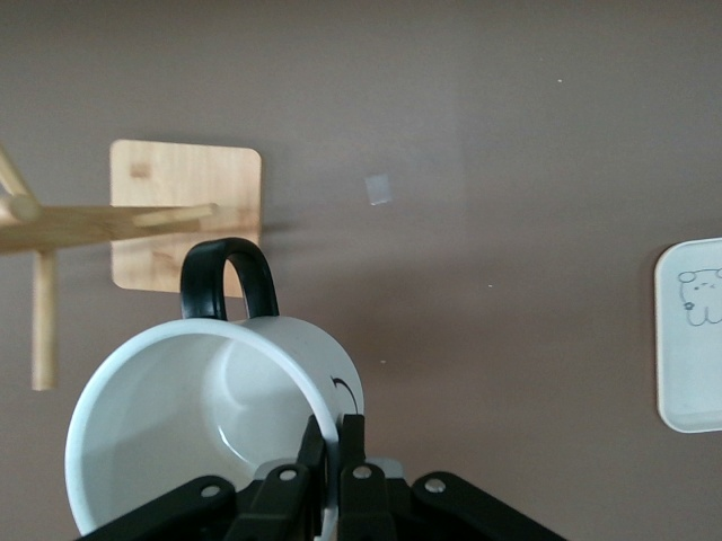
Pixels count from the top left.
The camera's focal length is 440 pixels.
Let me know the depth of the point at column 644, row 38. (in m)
0.439
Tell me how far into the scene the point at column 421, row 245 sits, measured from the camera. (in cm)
47.6
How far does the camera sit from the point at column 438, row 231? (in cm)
47.3
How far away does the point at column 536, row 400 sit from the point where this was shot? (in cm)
49.8
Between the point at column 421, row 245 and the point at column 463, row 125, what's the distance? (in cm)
13.2
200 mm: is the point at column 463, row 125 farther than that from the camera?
Yes.
